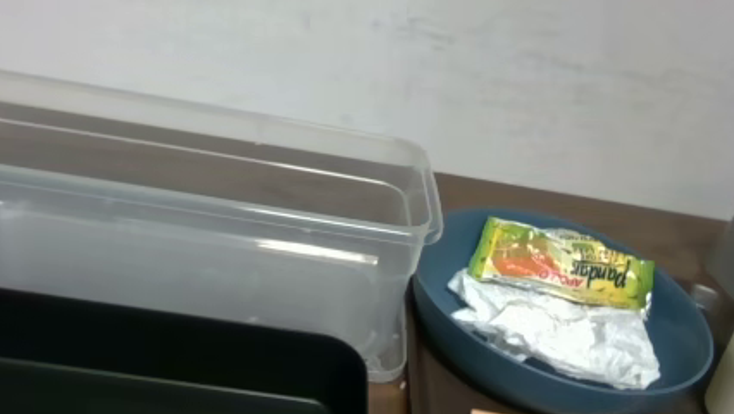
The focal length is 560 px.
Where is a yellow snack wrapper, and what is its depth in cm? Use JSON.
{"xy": [555, 261], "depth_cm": 44.0}
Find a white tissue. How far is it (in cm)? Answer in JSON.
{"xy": [590, 338], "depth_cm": 37.2}
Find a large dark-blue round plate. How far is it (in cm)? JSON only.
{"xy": [528, 383], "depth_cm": 31.0}
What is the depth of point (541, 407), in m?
0.318
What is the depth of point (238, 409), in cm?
30.3
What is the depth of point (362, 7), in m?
0.548
